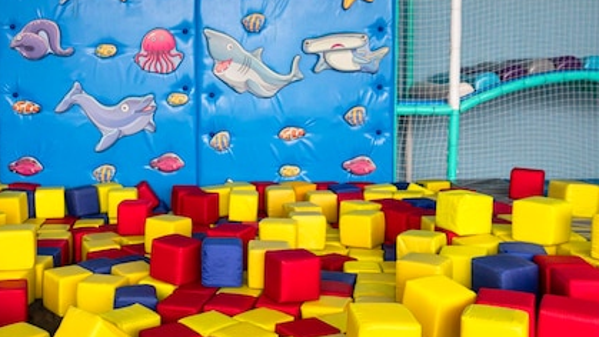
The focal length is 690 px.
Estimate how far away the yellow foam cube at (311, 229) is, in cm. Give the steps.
Opposite edges: (308, 212), (309, 250)
Actual size ≈ 18.1 cm
Size in pixels = √((309 - 308)² + (250 - 212)²) = 38 px
Distance = focal length · actual size / size in pixels = 690 · 18.1 / 38 = 328.7 cm
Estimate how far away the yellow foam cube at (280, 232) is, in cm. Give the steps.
Opposite edges: (258, 232), (297, 232)
Actual size ≈ 17.7 cm
Size in pixels = 297 - 258 = 39 px
Distance = focal length · actual size / size in pixels = 690 · 17.7 / 39 = 313.2 cm
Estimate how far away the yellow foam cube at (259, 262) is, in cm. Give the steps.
Opposite edges: (258, 239), (258, 289)
Actual size ≈ 20.1 cm
Size in pixels = 289 - 239 = 50 px
Distance = focal length · actual size / size in pixels = 690 · 20.1 / 50 = 277.4 cm
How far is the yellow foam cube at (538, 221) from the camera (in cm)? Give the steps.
Opposite edges: (511, 221), (571, 221)
Actual size ≈ 25.5 cm
Size in pixels = 571 - 511 = 60 px
Distance = focal length · actual size / size in pixels = 690 · 25.5 / 60 = 293.2 cm
